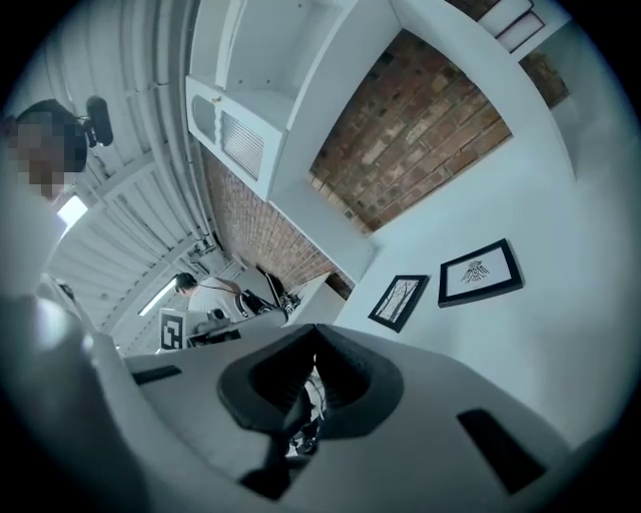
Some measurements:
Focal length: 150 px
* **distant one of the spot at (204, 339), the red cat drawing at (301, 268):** red cat drawing not found
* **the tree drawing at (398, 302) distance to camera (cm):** 34.0
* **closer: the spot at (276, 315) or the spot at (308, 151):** spot at (276, 315)
